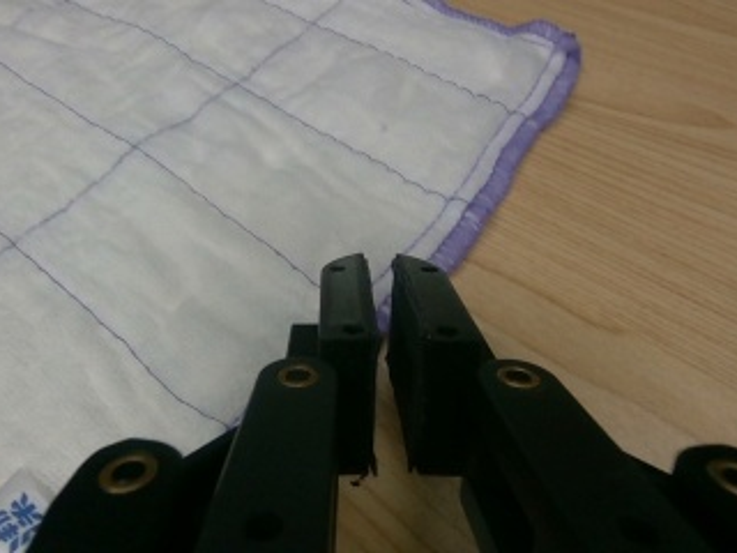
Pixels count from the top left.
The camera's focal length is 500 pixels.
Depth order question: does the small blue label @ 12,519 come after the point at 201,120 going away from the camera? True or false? false
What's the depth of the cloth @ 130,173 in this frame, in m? about 0.153 m
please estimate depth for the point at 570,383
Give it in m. about 0.123 m
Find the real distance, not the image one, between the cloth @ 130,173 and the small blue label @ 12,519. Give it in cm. about 10.0 cm
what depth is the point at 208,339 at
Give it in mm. about 124 mm
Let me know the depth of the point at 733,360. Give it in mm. about 129 mm
